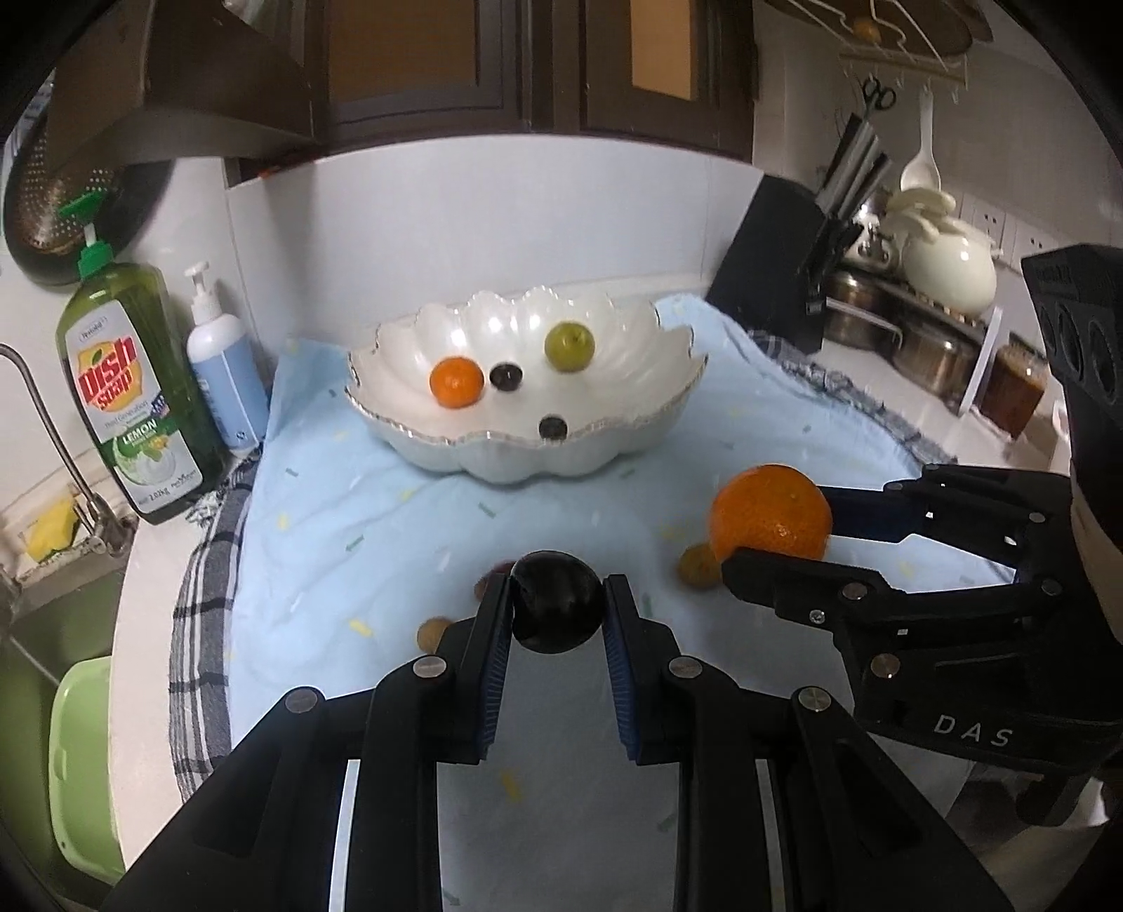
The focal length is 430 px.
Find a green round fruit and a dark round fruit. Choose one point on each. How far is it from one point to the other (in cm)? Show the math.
Green round fruit: at (570, 346), depth ≈ 38.6 cm
Dark round fruit: at (555, 590), depth ≈ 10.8 cm
Difference across the image ≈ 15.0 cm
Depth difference = 38.6 - 10.8 = 27.8 cm
Straight-line distance = √(difference across the image² + depth difference²) = √(15.0² + 27.8²) = 31.6 cm
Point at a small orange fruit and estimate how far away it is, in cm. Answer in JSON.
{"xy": [770, 508], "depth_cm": 12.5}
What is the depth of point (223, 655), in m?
0.18
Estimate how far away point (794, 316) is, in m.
0.45
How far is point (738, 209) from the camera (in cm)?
53.1
